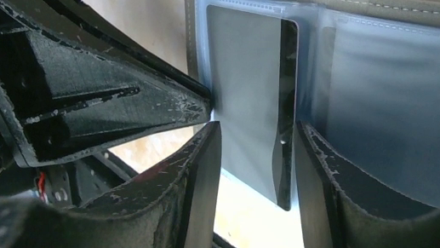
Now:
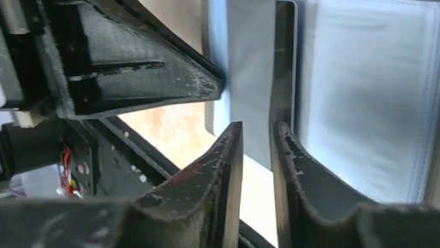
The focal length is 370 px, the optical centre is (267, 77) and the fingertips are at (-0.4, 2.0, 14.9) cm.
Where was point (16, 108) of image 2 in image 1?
out of view
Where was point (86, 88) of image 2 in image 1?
[48, 127]
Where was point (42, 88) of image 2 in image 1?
out of view
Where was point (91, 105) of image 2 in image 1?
[57, 147]
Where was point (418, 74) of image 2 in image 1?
out of view
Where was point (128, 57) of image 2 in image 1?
[95, 86]
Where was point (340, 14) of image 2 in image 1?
[366, 44]
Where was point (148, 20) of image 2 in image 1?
[114, 39]
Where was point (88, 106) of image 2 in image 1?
[53, 149]
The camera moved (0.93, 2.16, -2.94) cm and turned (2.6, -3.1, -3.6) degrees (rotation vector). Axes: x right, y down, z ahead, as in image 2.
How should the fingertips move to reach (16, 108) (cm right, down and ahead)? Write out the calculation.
Match in image 1: out of view, so can't triangulate
Depth by eye ≈ 17.7 cm
Right of the camera ≈ -12.2 cm
Down from the camera ≈ 1.5 cm
From the fingertips = (right, down, depth) - fingertips = (-12.2, 1.5, 17.7) - (-0.4, 2.0, 14.9) = (-11.8, -0.5, 2.8) cm
Would closing now pinch that exact spot? no
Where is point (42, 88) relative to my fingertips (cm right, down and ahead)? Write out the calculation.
Match in image 1: out of view, so can't triangulate
Depth by eye ≈ 19.0 cm
Right of the camera ≈ -11.7 cm
Down from the camera ≈ 0.6 cm
From the fingertips = (right, down, depth) - fingertips = (-11.7, 0.6, 19.0) - (-0.4, 2.0, 14.9) = (-11.3, -1.4, 4.1) cm
Would closing now pinch that exact spot? no
